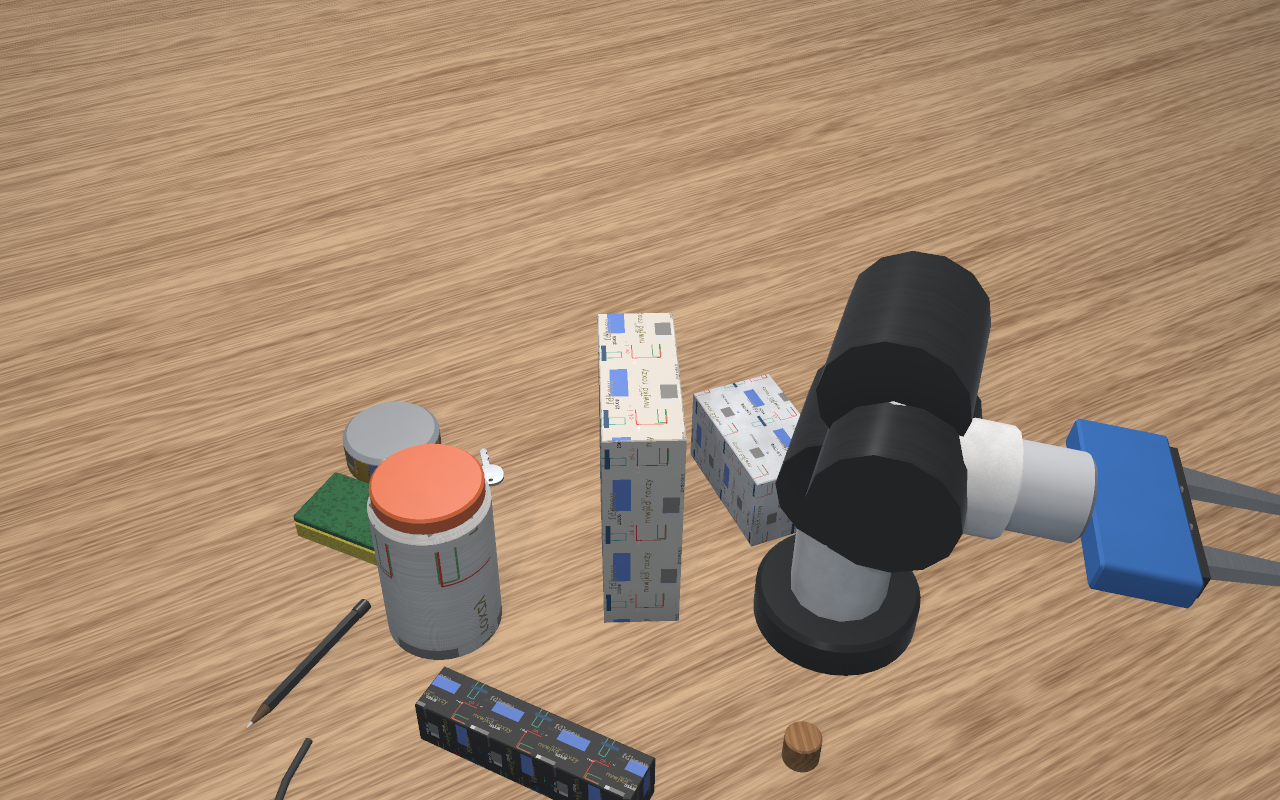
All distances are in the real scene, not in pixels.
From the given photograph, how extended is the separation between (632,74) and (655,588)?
38.49 inches

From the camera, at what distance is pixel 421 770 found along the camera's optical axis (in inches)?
34.54

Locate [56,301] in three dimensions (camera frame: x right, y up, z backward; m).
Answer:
(-0.612, 0.103, -1.306)

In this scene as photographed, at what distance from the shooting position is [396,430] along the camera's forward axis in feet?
3.613

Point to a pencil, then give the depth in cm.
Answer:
(311,660), 93.9 cm

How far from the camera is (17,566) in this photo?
1021 mm

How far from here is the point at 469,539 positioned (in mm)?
879

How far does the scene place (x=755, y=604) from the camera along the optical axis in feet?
3.200

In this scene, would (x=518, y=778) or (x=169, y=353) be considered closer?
(x=518, y=778)

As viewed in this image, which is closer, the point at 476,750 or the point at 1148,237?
the point at 476,750

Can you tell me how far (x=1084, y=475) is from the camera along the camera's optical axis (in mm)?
776

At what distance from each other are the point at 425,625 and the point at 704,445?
0.303 meters

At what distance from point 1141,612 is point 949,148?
0.760 meters

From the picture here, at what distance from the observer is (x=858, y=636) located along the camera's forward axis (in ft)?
3.045

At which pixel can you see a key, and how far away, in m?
[491,470], 1.109 m

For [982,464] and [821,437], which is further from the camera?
[821,437]

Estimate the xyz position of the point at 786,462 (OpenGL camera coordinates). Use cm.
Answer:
(9.8, -4.2, -83.6)

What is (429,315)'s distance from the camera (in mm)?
1293

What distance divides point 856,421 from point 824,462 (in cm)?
3.4
